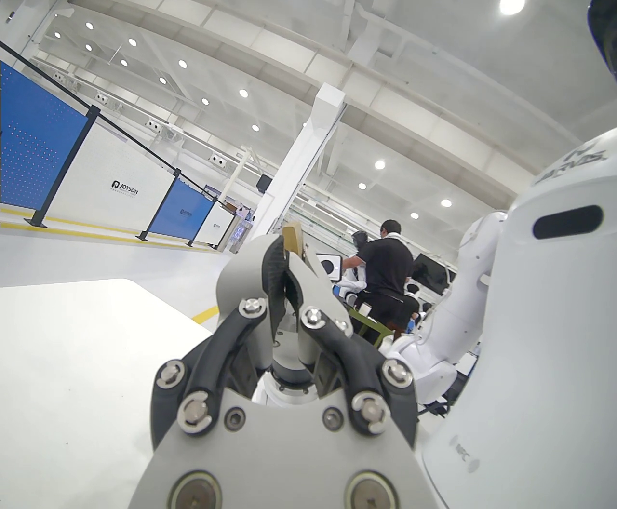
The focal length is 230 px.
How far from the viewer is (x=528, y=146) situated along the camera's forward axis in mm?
4743

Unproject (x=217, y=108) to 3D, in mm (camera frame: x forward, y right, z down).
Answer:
(7101, -2362, -4703)

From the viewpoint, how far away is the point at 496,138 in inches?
194.14

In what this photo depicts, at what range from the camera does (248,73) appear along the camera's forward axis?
18.557ft

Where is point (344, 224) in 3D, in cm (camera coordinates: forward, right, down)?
(740.8, 169.1, -104.7)

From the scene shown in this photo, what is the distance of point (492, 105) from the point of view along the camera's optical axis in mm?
4498

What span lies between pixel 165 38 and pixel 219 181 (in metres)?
3.834

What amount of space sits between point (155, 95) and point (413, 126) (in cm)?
774.6

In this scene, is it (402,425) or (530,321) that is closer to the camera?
(402,425)

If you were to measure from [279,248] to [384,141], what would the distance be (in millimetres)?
6461

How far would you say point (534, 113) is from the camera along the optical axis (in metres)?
4.182

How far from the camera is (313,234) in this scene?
7489 mm

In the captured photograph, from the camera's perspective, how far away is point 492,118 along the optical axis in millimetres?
4751

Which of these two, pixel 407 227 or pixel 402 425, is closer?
pixel 402 425

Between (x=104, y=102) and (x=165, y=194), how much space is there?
20.394 feet

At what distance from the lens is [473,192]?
5.396 m

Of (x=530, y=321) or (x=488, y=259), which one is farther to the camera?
(x=488, y=259)

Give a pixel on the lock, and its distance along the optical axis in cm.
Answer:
[293, 237], 16.0 cm
